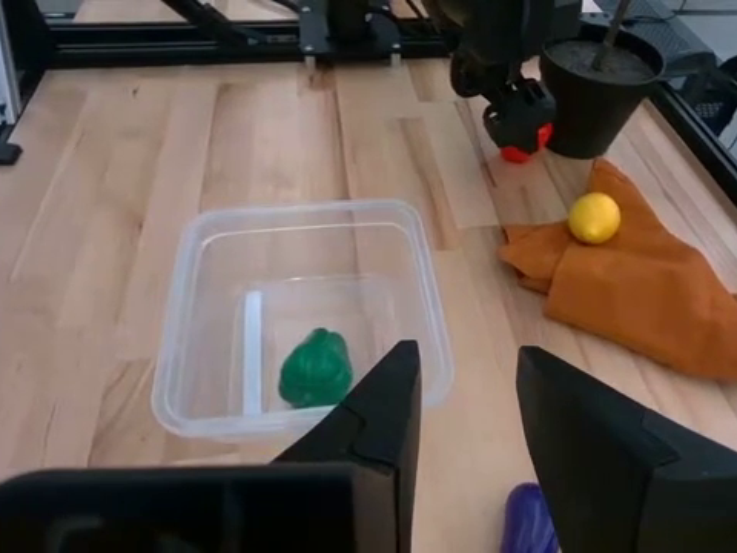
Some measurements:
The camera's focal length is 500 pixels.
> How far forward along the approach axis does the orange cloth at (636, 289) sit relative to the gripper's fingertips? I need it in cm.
26 cm.
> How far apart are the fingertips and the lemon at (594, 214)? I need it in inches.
14 in.
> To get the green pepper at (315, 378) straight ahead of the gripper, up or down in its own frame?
Down.
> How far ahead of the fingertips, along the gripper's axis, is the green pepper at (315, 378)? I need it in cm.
17 cm.
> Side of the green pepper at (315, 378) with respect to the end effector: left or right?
Left.
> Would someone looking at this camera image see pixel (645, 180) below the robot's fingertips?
No.
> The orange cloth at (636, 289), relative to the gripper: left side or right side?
Right.
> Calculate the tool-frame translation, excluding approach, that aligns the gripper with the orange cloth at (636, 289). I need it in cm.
Right 16 cm and down 8 cm.
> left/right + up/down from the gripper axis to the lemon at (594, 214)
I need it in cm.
Right 14 cm and down 4 cm.
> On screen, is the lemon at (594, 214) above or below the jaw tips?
Above.
